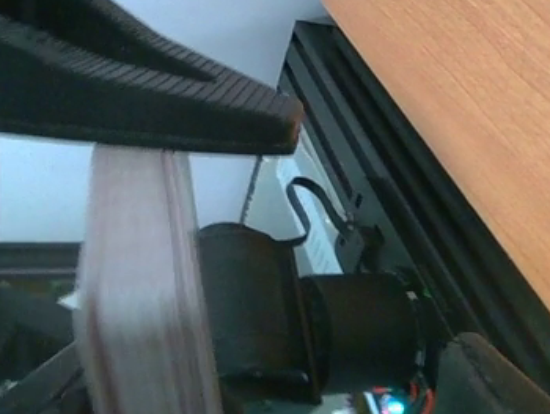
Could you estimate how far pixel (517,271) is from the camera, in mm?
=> 278
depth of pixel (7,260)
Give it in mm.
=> 638
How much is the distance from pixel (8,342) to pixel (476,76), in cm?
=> 24.3
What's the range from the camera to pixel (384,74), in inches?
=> 15.2
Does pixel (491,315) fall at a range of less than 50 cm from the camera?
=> yes
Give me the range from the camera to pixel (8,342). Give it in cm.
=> 14.7
